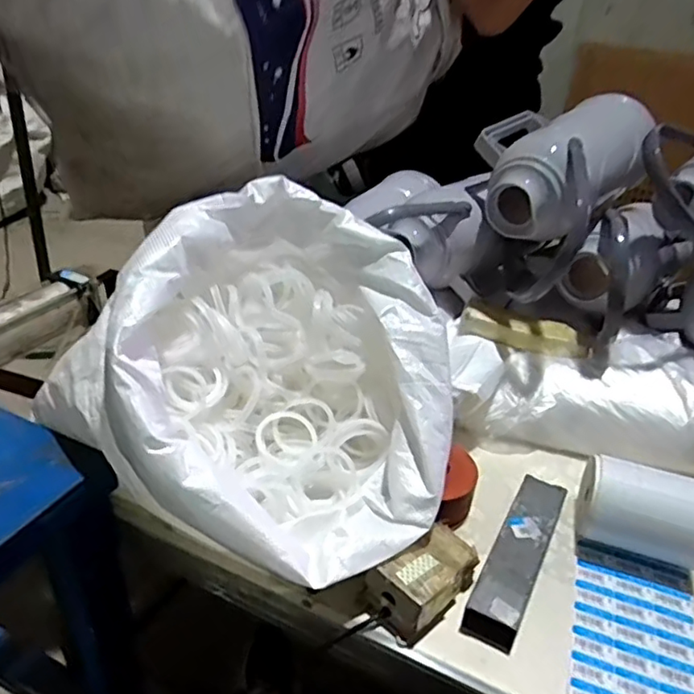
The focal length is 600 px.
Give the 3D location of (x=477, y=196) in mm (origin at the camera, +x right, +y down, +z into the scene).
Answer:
(184, -212, 855)

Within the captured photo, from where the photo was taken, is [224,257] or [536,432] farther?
[536,432]

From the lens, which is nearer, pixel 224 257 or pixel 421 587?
pixel 421 587

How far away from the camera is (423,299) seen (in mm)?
642

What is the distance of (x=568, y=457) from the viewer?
74.9 centimetres

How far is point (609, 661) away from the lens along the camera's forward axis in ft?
1.722

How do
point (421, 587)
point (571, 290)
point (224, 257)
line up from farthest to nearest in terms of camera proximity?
point (571, 290)
point (224, 257)
point (421, 587)

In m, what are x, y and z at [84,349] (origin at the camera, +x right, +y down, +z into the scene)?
(-0.263, 0.003, 0.604)

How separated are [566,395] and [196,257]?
18.65 inches

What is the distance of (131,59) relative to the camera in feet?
2.439

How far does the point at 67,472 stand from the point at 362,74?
729mm

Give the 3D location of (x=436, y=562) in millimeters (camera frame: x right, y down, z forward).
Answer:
(82, 196, 550)

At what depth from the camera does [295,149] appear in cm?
100.3

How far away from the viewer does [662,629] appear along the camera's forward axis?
0.552 m

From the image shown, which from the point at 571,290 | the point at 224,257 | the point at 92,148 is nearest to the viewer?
the point at 224,257

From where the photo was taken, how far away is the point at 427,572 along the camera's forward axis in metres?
0.539

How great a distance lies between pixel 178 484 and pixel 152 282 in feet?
0.590

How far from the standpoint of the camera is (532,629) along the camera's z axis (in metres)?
0.542

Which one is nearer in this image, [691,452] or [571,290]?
[691,452]

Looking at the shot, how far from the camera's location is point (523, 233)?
77.5 cm

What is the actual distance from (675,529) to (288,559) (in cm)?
37.2

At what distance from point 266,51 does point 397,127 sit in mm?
384

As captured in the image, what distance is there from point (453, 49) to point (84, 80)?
65.1cm
